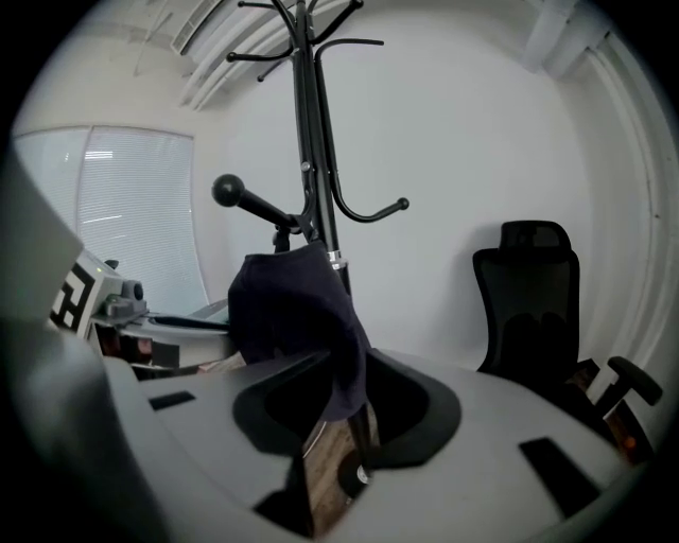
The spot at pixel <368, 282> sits eighty-seven centimetres from the camera.
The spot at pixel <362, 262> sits eighty-six centimetres from the camera.
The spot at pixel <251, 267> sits twelve centimetres from the camera.
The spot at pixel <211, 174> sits one hundred twenty centimetres from the camera.
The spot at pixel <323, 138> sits eighteen centimetres from the camera.
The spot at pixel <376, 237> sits eighty centimetres from the camera.
